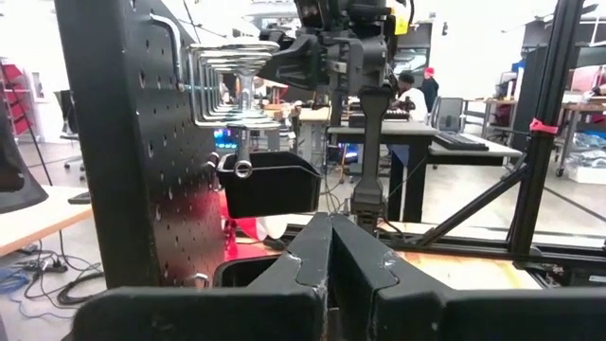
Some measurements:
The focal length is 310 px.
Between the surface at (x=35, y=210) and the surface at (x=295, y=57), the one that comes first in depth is the surface at (x=295, y=57).
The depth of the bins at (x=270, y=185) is 34.2 cm.
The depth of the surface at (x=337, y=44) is 34.4 cm.
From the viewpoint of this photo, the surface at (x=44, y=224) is 102.2 cm away.
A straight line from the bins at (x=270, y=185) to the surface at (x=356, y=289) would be 27.2 cm long.
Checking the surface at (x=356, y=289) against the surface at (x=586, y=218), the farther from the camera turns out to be the surface at (x=586, y=218).
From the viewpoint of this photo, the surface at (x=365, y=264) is 6.9 cm away.
